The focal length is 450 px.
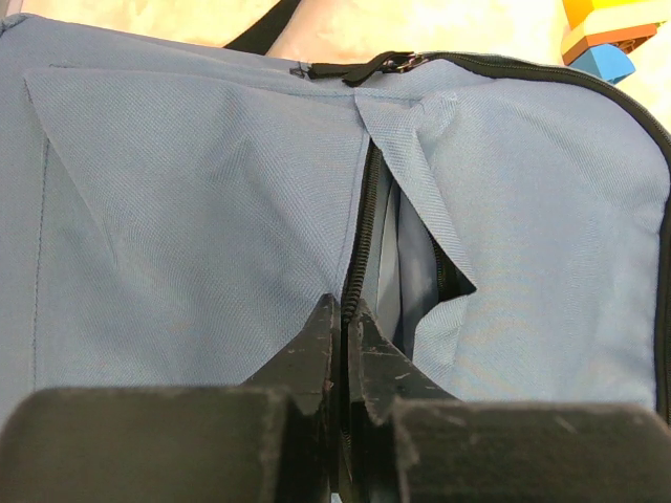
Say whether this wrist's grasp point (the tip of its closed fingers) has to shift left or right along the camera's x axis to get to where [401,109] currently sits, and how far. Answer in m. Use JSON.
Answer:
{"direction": "right", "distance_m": 0.025}

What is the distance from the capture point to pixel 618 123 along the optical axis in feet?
0.824

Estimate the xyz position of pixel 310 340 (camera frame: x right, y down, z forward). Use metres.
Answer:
(-0.006, 0.020, 0.103)

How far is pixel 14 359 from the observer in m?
0.193

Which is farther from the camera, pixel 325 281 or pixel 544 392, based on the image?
pixel 544 392

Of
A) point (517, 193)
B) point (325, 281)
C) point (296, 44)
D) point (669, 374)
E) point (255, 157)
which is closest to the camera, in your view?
point (325, 281)

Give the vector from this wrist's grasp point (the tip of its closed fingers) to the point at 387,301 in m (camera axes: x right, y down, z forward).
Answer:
(0.021, 0.004, 0.059)

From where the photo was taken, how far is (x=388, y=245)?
0.204 meters

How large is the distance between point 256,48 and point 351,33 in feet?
0.255

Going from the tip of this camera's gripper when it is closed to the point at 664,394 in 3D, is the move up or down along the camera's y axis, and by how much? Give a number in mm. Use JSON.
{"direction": "down", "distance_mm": 67}

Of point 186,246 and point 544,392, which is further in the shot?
point 544,392

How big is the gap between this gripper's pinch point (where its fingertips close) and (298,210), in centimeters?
4.3

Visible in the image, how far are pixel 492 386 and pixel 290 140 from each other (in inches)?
6.40

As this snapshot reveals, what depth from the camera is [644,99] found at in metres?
0.386

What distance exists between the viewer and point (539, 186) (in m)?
0.240

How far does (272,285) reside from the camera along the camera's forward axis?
0.585ft

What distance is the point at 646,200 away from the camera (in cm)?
26.5

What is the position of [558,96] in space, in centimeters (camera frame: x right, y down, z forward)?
(12.2, -8.5, 24.4)

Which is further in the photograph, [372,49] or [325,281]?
[372,49]

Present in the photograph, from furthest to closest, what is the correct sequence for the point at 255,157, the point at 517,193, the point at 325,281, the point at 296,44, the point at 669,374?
the point at 296,44
the point at 669,374
the point at 517,193
the point at 255,157
the point at 325,281

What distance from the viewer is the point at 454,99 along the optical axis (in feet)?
0.699

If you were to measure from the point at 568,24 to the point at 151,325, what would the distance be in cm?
40.8

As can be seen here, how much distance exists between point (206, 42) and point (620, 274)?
0.336 m

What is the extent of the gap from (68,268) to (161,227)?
0.150 ft

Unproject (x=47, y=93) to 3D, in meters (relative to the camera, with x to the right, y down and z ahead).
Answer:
(-0.123, -0.067, 0.194)

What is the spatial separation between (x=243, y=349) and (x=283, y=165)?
74 mm

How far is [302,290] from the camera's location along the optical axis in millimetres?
171
